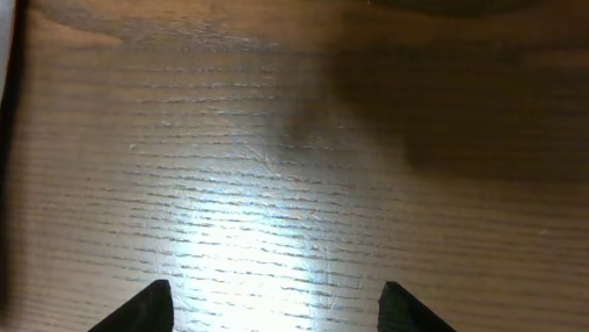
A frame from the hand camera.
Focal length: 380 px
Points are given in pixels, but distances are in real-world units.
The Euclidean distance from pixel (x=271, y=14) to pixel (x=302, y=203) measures 2.7 inches.
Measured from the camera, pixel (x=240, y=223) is 5.8 inches away.
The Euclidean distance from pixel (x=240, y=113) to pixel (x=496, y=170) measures 3.6 inches.
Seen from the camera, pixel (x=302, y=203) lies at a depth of 5.7 inches.
